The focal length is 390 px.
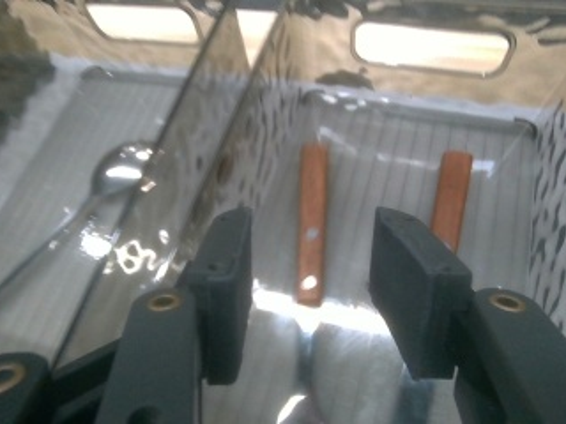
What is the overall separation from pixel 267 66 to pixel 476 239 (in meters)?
0.146

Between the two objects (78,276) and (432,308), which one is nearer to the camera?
(432,308)

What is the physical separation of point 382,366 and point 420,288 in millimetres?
132

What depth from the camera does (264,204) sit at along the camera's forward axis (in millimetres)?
231

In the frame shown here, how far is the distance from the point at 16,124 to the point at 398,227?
0.951 ft

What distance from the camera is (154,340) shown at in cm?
5.9

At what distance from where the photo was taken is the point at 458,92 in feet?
0.776

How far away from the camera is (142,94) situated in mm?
295

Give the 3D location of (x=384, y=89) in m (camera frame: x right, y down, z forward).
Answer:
(0.067, -0.081, 0.254)

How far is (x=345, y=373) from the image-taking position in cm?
19.0

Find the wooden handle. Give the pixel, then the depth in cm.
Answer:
[310, 219], 22.0 cm

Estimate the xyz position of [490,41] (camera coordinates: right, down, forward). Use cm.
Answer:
(10.9, -8.9, 20.1)

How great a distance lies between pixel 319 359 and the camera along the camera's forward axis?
0.195 metres

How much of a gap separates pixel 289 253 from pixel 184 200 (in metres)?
0.066

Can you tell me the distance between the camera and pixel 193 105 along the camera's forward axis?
0.194m

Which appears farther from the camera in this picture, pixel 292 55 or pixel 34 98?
pixel 34 98

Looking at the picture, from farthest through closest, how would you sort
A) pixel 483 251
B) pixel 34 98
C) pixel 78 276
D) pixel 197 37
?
pixel 34 98 > pixel 197 37 > pixel 78 276 > pixel 483 251

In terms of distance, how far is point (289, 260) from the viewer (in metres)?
0.220
